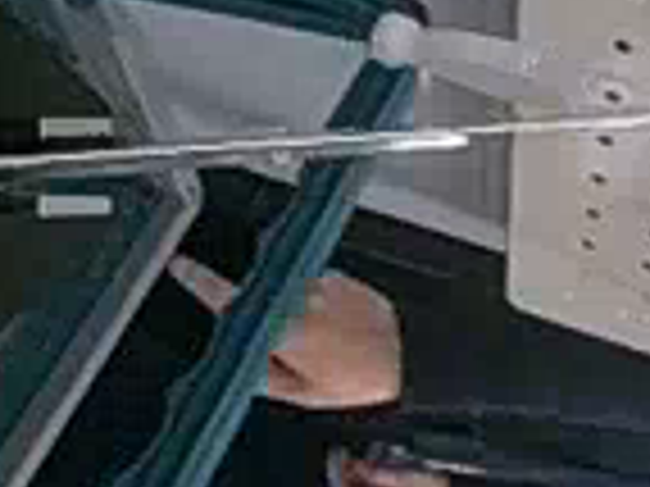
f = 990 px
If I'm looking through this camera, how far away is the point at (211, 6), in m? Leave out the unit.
0.288
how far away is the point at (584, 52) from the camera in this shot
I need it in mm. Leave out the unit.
343
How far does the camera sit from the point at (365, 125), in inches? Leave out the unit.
9.2
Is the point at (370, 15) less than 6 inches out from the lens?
No
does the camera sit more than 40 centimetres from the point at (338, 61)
Yes
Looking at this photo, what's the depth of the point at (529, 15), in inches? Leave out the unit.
13.4
